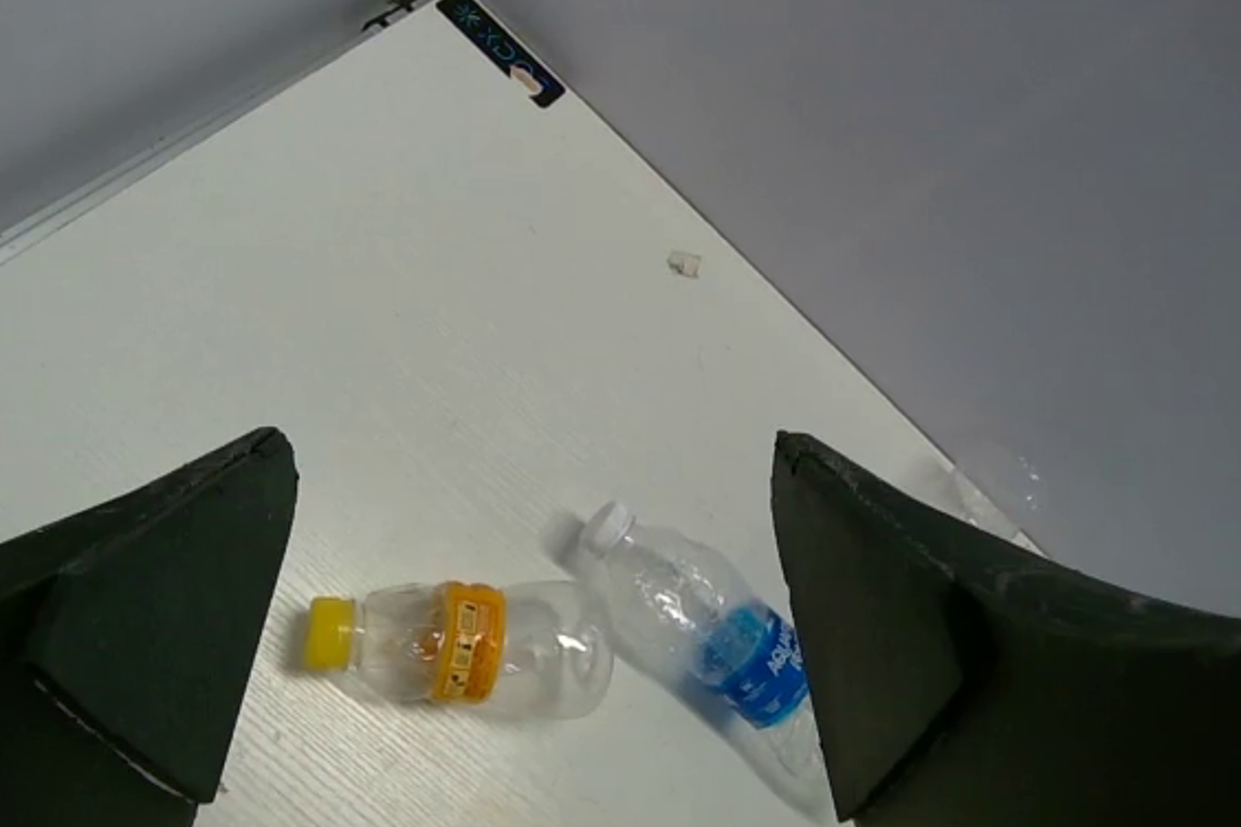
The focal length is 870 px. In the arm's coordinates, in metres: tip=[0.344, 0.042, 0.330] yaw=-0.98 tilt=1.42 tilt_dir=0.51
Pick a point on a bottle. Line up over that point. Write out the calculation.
Bottle: at (520, 652)
Going straight down, the gripper lands at: (215, 687)
Offset right in the image ~ 0.135 m
Offset up in the image ~ 0.022 m
Image right, in the arm's axes = (cos(yaw), sin(yaw)) = (cos(-0.98), sin(-0.98)) = (0.557, -0.830)
Image up, in the arm's axes = (-sin(yaw), cos(yaw)) = (0.830, 0.557)
Move = offset right * image right + offset up * image up = 0.135 * (0.557, -0.830) + 0.022 * (0.830, 0.557) = (0.093, -0.100) m
Target = tip + move = (0.344, 0.042) + (0.093, -0.100) = (0.437, -0.058) m
Length of the move = sqrt(0.093**2 + (-0.100)**2) = 0.137 m
Lined up before the move (within 0.02 m)? 0.137 >= 0.02, so no
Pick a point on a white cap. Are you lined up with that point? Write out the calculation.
White cap: at (608, 526)
Going straight down, the gripper lands at: (215, 687)
Offset right in the image ~ 0.180 m
Offset up in the image ~ 0.090 m
Image right, in the arm's axes = (cos(yaw), sin(yaw)) = (cos(-0.98), sin(-0.98)) = (0.557, -0.830)
Image up, in the arm's axes = (-sin(yaw), cos(yaw)) = (0.830, 0.557)
Move = offset right * image right + offset up * image up = 0.180 * (0.557, -0.830) + 0.090 * (0.830, 0.557) = (0.175, -0.099) m
Target = tip + move = (0.344, 0.042) + (0.175, -0.099) = (0.519, -0.057) m
Length of the move = sqrt(0.175**2 + (-0.099)**2) = 0.201 m
Lined up (within 0.02 m)? 0.201 >= 0.02, so no
